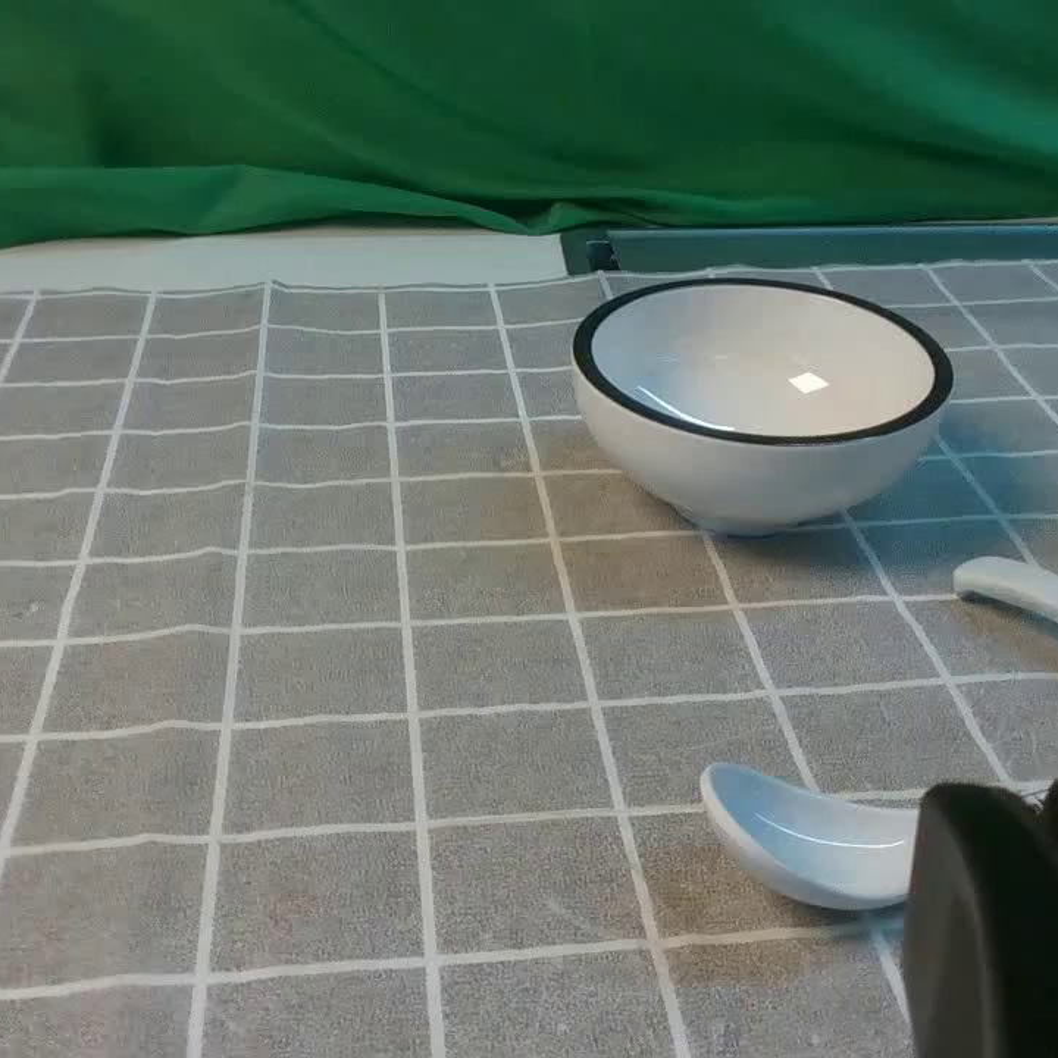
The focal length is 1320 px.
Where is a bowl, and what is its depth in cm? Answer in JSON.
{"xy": [761, 387], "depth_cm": 44.5}
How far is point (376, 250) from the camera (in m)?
0.61
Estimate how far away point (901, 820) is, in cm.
31.0
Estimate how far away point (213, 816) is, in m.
0.32
